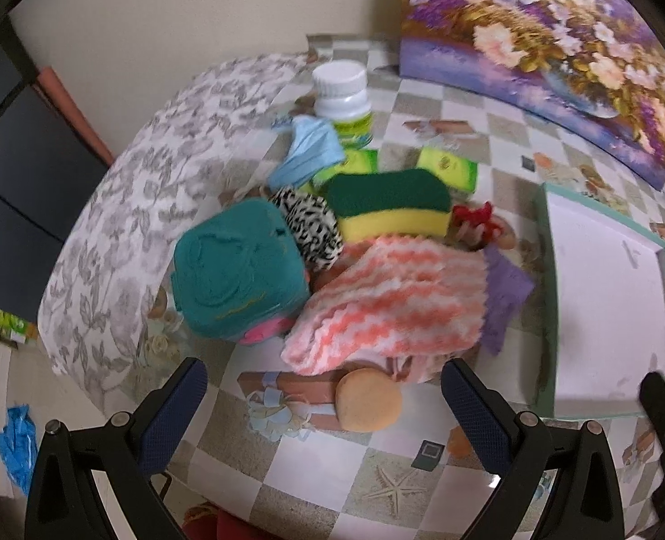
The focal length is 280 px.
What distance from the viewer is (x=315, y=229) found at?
19.9 centimetres

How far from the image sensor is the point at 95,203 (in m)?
0.36

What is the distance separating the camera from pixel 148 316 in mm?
251

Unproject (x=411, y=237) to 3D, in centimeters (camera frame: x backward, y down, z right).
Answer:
(-20.9, -2.5, 6.1)

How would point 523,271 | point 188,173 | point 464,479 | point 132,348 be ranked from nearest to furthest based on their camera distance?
point 464,479
point 523,271
point 132,348
point 188,173

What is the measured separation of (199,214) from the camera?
0.962 ft

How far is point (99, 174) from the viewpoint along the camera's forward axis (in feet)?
3.21

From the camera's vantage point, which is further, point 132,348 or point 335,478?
point 132,348

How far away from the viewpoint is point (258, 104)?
37.3 centimetres

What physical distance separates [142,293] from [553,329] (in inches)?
16.22

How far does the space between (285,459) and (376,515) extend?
0.09 m

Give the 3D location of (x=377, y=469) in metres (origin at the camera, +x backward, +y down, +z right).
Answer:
(-0.173, 0.155, 0.037)

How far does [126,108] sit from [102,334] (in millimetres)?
1011

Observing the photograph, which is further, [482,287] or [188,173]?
[188,173]

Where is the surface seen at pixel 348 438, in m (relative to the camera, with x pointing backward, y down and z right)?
(-0.187, 0.130, 0.014)

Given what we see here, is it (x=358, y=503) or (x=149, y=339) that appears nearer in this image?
(x=358, y=503)

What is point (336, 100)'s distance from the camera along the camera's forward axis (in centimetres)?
22.5

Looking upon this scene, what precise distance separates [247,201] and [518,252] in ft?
0.81

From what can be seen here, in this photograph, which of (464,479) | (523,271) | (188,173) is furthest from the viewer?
(188,173)

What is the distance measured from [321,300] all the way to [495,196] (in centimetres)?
22.3

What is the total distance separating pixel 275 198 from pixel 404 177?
11.3 cm

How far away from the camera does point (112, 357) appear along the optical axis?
237 mm

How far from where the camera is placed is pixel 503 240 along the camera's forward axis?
236 millimetres
